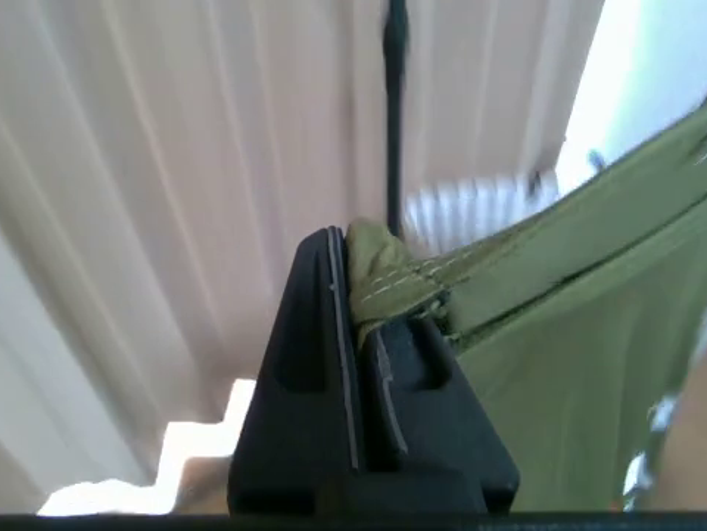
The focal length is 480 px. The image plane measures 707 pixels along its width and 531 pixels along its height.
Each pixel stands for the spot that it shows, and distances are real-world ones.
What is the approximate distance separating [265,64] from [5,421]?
2.380 ft

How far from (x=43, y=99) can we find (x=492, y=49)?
82.0cm

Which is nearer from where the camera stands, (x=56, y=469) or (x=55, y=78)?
(x=55, y=78)

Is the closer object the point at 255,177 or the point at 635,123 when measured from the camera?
the point at 255,177

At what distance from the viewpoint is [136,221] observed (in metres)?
0.67

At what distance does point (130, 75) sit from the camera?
614 mm

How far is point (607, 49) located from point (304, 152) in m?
0.86

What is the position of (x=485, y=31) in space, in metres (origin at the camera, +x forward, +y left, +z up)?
(0.948, -0.249, 0.447)

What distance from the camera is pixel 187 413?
955 millimetres

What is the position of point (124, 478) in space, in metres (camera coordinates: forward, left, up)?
(0.855, 0.425, -0.396)

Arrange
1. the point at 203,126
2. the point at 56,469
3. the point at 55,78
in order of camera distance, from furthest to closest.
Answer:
the point at 56,469
the point at 203,126
the point at 55,78

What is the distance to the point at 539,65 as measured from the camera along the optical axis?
1.11 metres

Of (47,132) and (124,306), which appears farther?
(124,306)

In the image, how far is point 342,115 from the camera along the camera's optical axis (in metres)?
0.83

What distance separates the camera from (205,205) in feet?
2.52

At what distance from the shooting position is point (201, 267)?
839 mm

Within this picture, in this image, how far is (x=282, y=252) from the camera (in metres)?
0.91

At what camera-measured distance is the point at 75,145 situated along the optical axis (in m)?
0.57

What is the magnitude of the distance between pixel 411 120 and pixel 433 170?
0.15 meters

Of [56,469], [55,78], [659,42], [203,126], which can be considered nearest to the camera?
[55,78]

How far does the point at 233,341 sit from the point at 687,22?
1.16 meters

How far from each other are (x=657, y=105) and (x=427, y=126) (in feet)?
2.02

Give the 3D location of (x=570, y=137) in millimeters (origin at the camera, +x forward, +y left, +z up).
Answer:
(1365, -583, 346)
